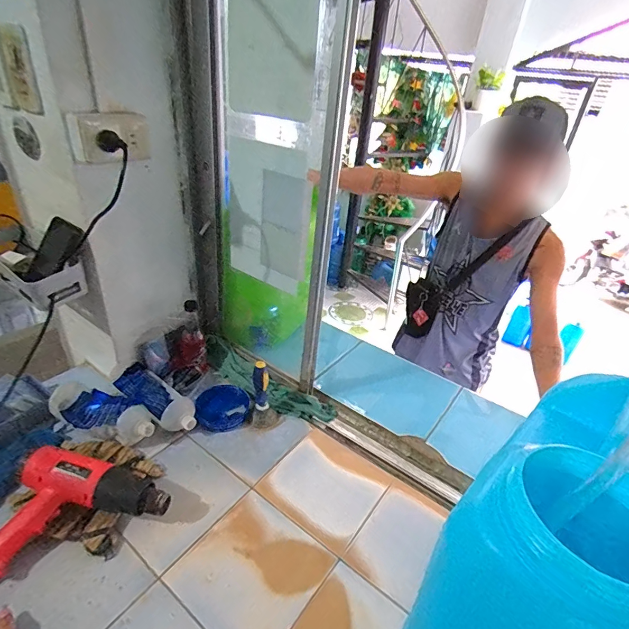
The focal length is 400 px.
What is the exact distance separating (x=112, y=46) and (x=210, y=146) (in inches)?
8.72

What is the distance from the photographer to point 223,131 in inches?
31.75

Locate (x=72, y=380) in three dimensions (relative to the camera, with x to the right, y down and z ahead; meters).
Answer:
(-0.537, 0.147, 0.876)

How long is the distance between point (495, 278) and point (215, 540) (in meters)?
0.969

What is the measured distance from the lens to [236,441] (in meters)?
0.833

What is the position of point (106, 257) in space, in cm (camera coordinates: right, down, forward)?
(-42.4, -11.6, 80.5)

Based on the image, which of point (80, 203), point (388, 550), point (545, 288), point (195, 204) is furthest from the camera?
point (545, 288)

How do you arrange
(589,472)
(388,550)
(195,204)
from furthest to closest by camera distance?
(195,204), (388,550), (589,472)

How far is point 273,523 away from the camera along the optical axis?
692mm

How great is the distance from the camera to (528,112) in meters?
0.925

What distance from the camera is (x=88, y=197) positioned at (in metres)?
0.780

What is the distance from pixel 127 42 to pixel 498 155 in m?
0.870

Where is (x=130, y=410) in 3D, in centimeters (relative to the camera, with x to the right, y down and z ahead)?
(-36.5, 19.1, 78.3)

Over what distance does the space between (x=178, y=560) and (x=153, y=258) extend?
0.599m

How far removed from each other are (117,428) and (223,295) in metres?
0.379

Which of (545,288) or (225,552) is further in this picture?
(545,288)

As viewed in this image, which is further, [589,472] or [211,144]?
[211,144]

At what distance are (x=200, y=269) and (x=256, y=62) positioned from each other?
0.457m

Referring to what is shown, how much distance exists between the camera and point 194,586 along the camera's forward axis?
1.957 ft

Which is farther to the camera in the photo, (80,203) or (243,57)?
(80,203)

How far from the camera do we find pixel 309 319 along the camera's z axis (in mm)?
819

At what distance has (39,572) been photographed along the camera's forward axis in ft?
1.945

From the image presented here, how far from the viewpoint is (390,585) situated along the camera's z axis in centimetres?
62.4
